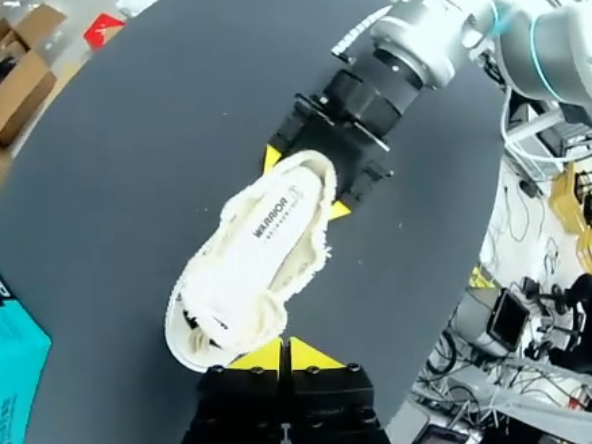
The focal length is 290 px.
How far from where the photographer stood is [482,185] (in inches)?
15.65

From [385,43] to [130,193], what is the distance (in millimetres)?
329

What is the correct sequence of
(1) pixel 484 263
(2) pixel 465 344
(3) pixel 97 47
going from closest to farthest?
(3) pixel 97 47 < (2) pixel 465 344 < (1) pixel 484 263

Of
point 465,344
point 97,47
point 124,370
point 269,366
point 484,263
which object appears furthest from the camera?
point 484,263

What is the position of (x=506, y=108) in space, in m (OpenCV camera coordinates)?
(0.449, -0.248, 0.451)

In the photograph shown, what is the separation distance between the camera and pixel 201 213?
0.314m

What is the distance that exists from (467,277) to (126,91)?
0.565 meters

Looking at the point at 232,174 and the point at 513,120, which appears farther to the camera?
the point at 513,120

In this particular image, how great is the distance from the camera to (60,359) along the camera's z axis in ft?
0.809

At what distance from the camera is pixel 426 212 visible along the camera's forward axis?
1.203 feet

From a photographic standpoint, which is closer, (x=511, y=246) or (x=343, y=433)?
(x=343, y=433)

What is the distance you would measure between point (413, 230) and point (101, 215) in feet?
1.312

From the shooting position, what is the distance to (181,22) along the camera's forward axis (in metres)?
0.354

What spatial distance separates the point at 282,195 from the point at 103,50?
0.395 meters

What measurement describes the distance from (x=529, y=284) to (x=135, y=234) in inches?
77.47

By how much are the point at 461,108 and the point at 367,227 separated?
0.304 metres

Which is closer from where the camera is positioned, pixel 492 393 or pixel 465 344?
pixel 492 393

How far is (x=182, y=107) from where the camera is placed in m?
0.330

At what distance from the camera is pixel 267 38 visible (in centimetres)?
37.0

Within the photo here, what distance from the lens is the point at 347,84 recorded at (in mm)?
254

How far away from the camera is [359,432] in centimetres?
6.0

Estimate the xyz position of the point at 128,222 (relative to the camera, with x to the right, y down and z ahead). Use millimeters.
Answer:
(-197, -2, 297)

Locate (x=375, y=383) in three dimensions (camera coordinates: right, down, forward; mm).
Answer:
(106, 209, 318)
